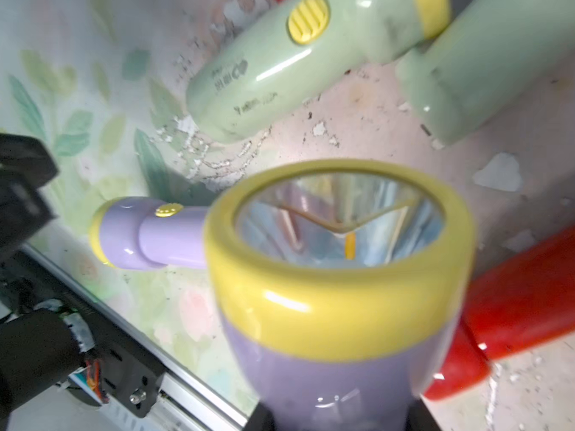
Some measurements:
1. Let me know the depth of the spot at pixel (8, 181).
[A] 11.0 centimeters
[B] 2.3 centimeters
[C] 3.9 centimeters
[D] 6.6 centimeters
[A]
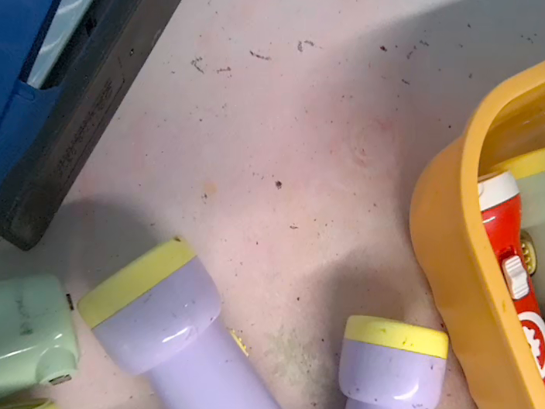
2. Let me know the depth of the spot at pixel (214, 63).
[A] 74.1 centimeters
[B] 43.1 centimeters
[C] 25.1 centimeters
[C]
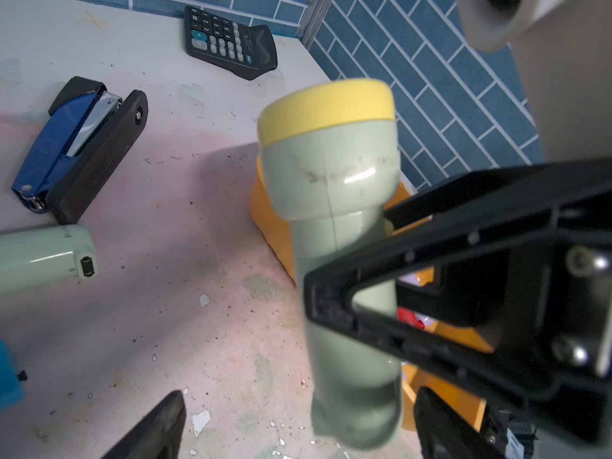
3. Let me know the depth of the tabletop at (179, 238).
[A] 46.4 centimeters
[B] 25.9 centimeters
[B]
